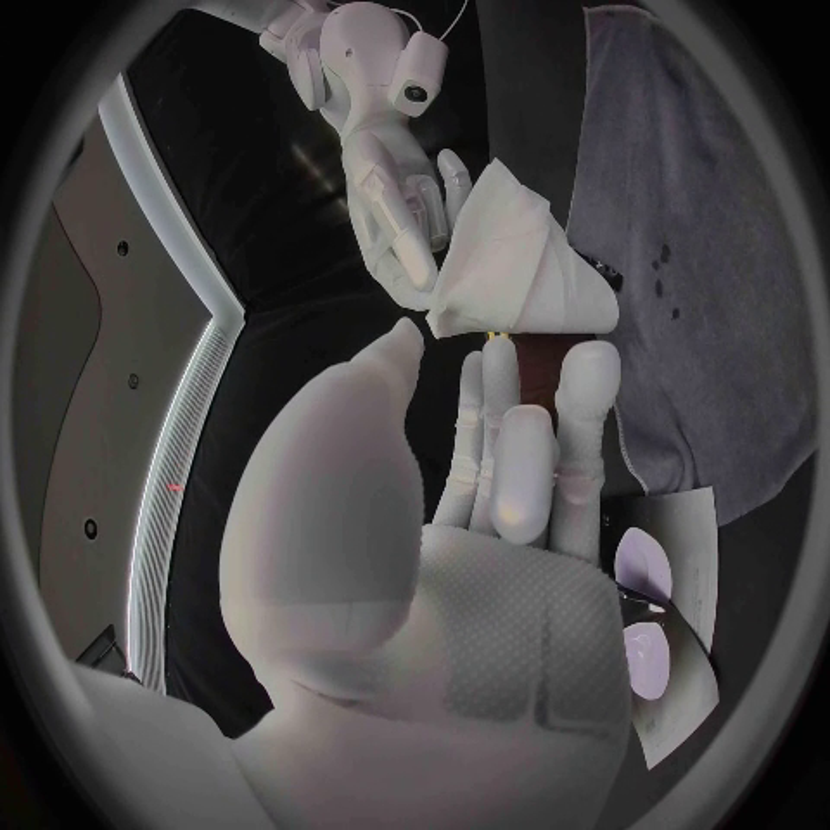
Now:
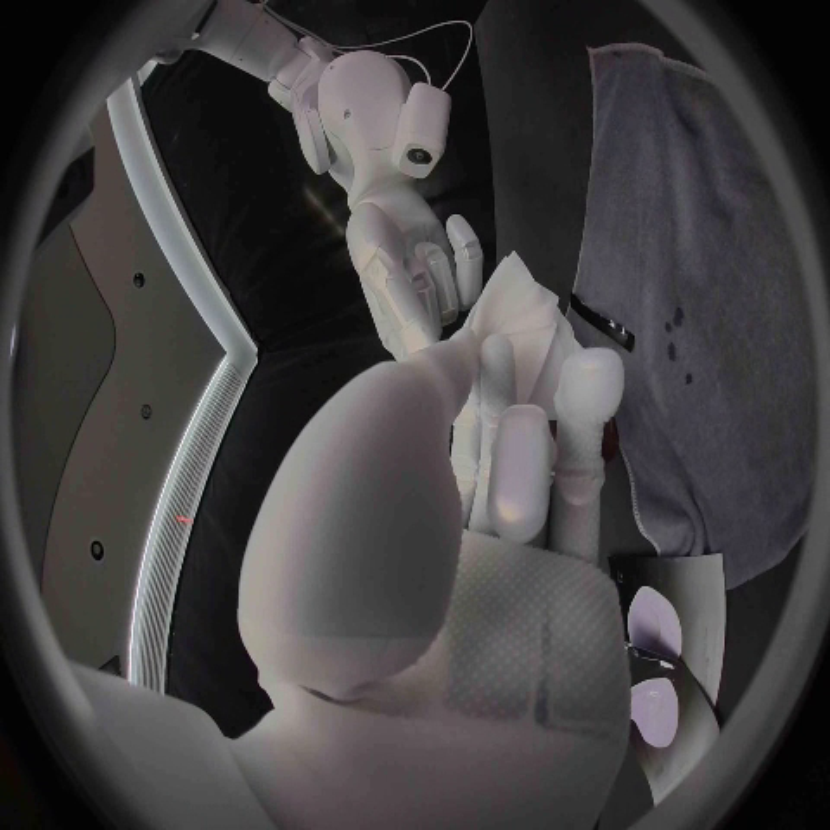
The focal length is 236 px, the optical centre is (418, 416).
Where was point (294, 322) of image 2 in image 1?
[282, 281]
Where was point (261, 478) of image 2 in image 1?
[251, 439]
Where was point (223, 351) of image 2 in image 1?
[210, 315]
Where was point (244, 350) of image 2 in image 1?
[231, 312]
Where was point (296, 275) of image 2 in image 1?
[283, 233]
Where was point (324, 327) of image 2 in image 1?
[312, 285]
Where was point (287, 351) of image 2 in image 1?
[275, 311]
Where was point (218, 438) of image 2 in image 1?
[207, 403]
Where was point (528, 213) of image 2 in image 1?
[521, 164]
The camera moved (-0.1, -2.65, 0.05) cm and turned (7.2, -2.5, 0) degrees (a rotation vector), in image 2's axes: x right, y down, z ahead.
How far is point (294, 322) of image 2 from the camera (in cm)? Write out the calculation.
Match in image 1: (282, 281)
Lens distortion: too large to triangulate
Estimated depth ≈ 110.5 cm
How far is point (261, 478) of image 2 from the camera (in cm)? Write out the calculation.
Match in image 1: (251, 439)
Lens distortion: too large to triangulate
Estimated depth ≈ 86.1 cm
